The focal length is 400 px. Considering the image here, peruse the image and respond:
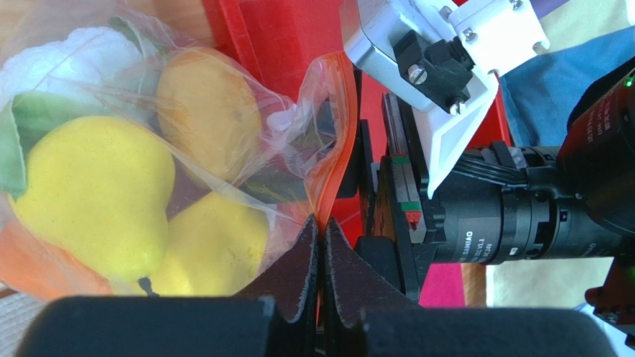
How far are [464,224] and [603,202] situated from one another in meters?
0.053

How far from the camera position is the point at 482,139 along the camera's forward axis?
1.570 ft

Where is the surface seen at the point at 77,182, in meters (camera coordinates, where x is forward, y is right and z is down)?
(0.198, -0.118, 0.002)

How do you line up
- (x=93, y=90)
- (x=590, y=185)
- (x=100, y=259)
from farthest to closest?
(x=93, y=90) → (x=100, y=259) → (x=590, y=185)

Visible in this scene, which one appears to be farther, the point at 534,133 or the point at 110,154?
the point at 534,133

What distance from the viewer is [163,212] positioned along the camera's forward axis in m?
0.206

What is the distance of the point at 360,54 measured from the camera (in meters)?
0.129

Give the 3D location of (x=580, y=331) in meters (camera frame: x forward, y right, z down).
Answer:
(0.032, 0.021, 0.012)

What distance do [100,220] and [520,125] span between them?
0.444 metres

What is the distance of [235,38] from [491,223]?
209 millimetres

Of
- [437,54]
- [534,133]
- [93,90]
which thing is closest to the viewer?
[437,54]

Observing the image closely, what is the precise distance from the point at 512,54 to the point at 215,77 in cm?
16.6

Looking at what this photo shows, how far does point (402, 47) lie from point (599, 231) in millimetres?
127

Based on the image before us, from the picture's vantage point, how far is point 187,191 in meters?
0.216

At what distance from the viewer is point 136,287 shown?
0.204 metres

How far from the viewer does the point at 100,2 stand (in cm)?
29.2

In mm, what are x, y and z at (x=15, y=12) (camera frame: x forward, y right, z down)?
(277, -208, -114)

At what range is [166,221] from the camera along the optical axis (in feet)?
0.677

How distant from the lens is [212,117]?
232 millimetres

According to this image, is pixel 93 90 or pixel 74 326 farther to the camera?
pixel 93 90

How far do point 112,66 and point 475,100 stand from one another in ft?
0.657

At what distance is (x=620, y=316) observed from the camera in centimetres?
17.8

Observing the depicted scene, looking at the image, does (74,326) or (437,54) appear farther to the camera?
(437,54)
